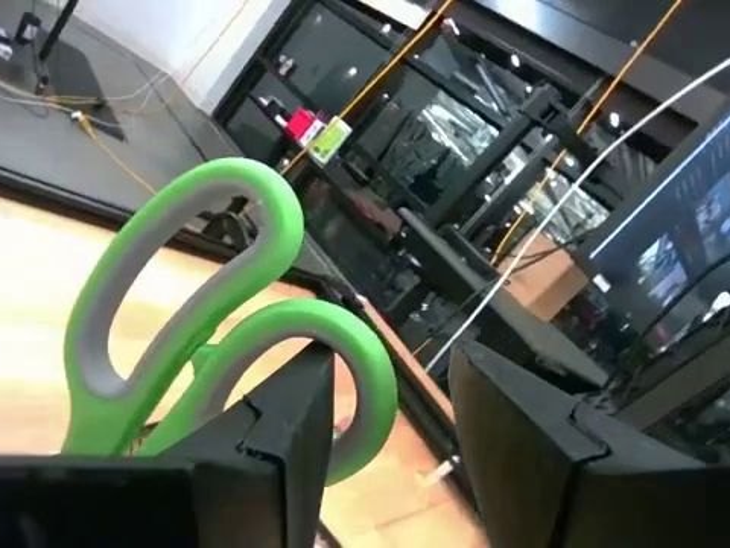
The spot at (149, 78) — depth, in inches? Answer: About 186.7 in from the camera.
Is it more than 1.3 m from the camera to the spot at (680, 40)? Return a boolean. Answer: True
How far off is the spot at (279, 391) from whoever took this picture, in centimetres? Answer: 7.6 cm or so.
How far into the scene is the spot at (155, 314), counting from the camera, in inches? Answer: About 16.4 in from the camera.
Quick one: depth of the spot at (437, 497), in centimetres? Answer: Close to 51.4 cm.
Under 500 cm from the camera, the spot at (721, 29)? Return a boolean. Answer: True
